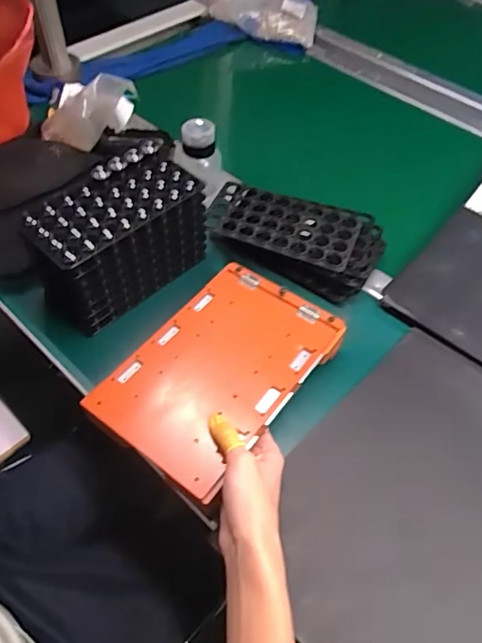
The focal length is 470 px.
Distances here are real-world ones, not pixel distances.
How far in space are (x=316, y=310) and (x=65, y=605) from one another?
44.3 cm

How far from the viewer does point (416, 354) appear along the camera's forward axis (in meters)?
0.57

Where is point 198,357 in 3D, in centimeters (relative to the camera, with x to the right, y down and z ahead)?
(-4.6, 3.9, 50.9)

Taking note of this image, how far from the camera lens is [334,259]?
586 millimetres

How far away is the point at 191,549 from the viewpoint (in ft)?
1.93

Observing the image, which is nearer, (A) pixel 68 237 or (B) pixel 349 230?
(A) pixel 68 237

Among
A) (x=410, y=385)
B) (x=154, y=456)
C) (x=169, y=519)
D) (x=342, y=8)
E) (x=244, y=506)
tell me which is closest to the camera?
(x=244, y=506)

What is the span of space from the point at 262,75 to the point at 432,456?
2.883 ft

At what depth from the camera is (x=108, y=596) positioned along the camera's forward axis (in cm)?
54.9

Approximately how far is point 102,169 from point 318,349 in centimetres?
31.4

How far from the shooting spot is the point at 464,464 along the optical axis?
0.48 metres

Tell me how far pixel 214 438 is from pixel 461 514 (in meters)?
0.24

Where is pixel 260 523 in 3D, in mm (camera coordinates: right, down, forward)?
(16, 166, 383)

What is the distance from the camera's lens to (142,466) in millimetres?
646

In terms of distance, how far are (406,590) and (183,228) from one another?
1.451 feet

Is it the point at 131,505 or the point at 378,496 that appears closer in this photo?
the point at 378,496

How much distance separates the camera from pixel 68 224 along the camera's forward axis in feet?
1.65

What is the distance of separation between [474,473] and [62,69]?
0.89m

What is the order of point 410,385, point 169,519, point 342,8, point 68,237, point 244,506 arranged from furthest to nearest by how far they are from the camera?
point 342,8
point 169,519
point 410,385
point 68,237
point 244,506

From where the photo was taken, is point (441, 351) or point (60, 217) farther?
point (441, 351)

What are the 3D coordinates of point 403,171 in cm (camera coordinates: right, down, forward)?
(33.6, -31.0, 98.8)

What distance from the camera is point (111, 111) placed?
2.411 feet

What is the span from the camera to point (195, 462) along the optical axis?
436 mm
